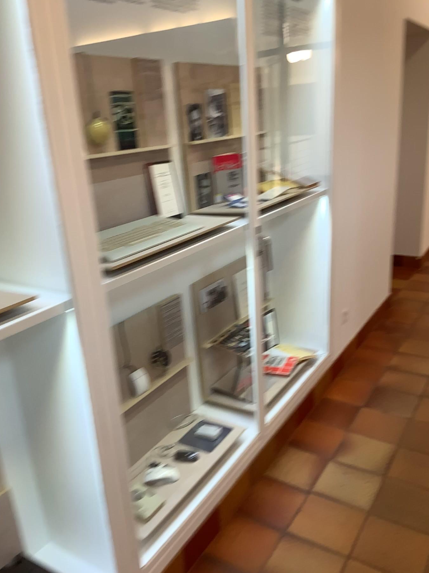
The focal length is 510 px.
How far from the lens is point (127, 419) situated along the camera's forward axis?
202 cm

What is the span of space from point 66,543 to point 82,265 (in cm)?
107

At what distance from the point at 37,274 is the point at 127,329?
0.79 meters

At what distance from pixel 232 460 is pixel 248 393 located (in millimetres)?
400

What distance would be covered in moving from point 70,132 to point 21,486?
115cm

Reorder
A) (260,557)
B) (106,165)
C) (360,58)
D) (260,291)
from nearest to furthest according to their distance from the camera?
(106,165) < (260,557) < (260,291) < (360,58)

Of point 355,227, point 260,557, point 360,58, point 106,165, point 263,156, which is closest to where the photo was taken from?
point 106,165

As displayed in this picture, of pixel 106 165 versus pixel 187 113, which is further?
pixel 187 113

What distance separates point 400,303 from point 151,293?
9.83ft

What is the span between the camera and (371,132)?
3009mm

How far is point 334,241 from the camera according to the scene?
9.80 feet

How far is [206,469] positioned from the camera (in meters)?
2.08

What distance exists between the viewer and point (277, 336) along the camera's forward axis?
10.2 feet

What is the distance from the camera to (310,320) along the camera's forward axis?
2.96 metres

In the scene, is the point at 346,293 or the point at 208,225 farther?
the point at 346,293

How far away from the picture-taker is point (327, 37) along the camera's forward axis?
2.45 m

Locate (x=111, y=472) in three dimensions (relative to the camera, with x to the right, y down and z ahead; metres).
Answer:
(-0.30, 0.53, 1.46)

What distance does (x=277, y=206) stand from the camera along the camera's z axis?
2483 millimetres

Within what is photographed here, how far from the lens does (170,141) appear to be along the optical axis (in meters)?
2.04

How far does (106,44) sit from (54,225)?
2.90ft

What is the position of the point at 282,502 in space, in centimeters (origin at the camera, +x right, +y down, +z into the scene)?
(28, 90, 213)

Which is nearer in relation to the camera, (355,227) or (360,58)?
(360,58)

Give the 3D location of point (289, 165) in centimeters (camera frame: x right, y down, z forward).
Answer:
(41, -66, 276)
